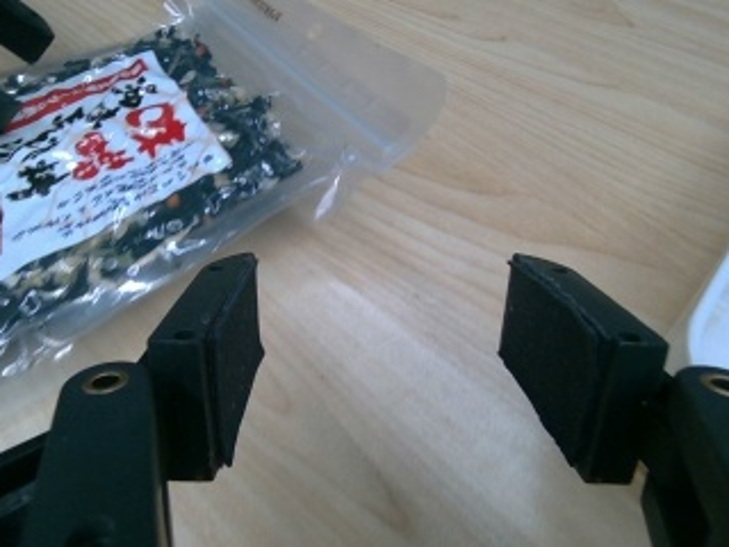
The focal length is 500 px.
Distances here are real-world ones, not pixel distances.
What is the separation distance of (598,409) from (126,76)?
0.739ft

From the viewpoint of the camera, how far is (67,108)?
0.202 meters

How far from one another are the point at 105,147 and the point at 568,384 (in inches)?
7.32

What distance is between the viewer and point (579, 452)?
0.266ft

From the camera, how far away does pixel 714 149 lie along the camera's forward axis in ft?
0.759

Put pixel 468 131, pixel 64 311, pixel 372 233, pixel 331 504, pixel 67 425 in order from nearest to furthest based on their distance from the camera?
pixel 67 425 < pixel 331 504 < pixel 64 311 < pixel 372 233 < pixel 468 131

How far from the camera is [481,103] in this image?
9.58 inches

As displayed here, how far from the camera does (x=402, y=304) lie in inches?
7.04

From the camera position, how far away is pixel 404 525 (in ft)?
0.457

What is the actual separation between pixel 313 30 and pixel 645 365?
26.0 centimetres

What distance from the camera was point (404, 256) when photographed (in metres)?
0.190

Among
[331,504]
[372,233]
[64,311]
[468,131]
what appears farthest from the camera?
[468,131]

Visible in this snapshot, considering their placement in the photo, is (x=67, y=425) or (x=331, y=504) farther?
(x=331, y=504)

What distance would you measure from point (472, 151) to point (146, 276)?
147 mm

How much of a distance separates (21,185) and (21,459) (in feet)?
0.503

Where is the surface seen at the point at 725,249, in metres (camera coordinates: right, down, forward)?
(0.140, -0.009, 0.199)

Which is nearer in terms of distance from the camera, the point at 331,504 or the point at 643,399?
the point at 643,399

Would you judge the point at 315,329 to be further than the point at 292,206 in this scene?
No

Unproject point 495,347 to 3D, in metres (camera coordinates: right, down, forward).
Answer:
(0.044, 0.025, 0.171)

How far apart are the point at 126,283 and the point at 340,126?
11.9 cm

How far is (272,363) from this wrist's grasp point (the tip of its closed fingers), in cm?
6.5

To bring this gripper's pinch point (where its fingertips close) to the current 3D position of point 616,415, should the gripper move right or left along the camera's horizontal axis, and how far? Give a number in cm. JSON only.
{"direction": "right", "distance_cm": 3.5}

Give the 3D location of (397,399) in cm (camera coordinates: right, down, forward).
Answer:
(1.0, 4.0, 15.9)

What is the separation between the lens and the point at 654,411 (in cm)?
7.5

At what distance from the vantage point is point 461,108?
241mm

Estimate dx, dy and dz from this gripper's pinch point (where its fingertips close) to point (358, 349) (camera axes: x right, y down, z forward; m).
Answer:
(-0.005, 0.019, 0.055)

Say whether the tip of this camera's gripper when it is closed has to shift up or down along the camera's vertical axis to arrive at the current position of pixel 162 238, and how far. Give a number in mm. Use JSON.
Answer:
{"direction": "up", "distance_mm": 19}
